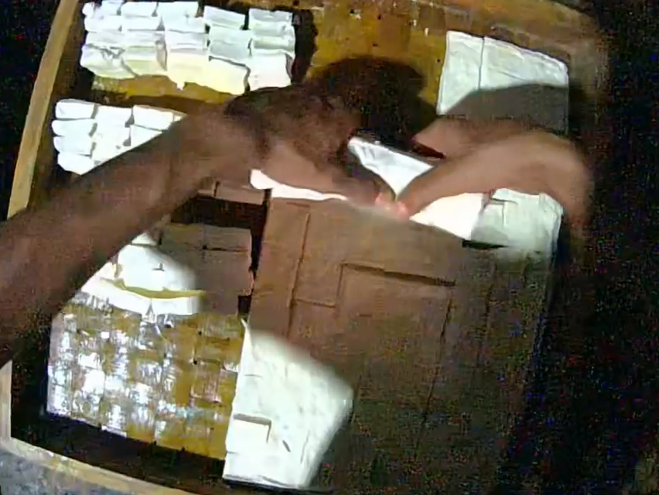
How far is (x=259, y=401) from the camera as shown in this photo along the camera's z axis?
456mm

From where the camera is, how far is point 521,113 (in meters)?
0.471

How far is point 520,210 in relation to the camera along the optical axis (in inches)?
18.57

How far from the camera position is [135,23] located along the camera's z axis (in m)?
0.408

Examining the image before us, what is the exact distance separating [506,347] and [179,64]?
0.436 metres

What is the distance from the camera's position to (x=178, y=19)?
0.408m

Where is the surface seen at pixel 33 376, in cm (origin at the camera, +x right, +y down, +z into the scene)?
(-33.4, 15.2, 45.5)

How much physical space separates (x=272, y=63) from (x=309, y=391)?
31.9 cm

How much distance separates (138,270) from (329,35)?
0.303 m

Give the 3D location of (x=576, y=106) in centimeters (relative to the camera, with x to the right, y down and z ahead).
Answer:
(28.7, -15.8, 47.7)

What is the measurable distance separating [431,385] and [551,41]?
414mm

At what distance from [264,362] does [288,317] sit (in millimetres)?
51

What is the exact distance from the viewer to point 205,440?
18.39 inches

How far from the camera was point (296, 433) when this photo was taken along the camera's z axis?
45.9 cm

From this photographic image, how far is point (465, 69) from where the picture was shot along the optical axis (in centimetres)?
46.4

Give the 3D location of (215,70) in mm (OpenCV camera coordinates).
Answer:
(-106, -169, 422)

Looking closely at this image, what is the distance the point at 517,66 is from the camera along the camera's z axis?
1.548 ft
